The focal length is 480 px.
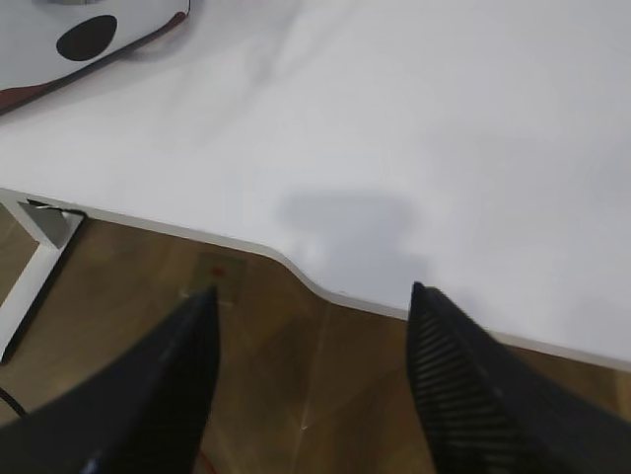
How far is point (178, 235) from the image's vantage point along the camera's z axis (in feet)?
1.215

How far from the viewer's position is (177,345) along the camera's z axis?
0.090 meters

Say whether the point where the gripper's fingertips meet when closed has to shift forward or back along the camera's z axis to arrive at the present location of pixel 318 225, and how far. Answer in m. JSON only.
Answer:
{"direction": "forward", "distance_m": 0.247}

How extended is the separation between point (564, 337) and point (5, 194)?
16.73 inches

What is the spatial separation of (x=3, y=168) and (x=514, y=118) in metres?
0.428

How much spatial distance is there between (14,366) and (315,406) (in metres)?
0.679

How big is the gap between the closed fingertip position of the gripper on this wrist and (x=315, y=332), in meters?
1.055

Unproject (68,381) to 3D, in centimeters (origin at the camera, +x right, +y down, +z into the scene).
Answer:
(-54.9, 35.8, 107.5)

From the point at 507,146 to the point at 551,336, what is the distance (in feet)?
0.541

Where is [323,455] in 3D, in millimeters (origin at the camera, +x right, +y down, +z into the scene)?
(13, 490, 1010)

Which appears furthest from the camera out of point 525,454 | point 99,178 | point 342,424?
point 342,424

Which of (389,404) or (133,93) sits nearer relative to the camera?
(133,93)

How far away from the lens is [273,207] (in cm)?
37.5

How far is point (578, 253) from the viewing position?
1.184 feet

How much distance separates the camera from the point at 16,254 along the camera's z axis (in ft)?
4.071

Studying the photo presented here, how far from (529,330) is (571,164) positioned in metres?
0.158

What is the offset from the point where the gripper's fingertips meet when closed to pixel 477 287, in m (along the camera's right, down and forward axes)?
(0.115, 0.023, 0.223)

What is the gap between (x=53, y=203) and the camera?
1.243 feet

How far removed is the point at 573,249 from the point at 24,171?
428 mm

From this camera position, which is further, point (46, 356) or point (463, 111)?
point (46, 356)

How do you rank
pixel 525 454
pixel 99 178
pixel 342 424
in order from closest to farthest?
pixel 525 454 < pixel 99 178 < pixel 342 424

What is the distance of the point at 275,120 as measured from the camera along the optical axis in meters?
0.422

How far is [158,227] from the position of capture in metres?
0.370

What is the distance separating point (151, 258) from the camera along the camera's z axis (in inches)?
49.03

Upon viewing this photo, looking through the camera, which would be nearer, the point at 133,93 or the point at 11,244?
the point at 133,93

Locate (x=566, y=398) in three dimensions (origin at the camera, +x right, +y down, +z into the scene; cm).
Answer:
(3.7, 2.7, 7.3)

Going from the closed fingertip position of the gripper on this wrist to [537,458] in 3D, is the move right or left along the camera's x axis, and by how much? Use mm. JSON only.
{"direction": "right", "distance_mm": 28}
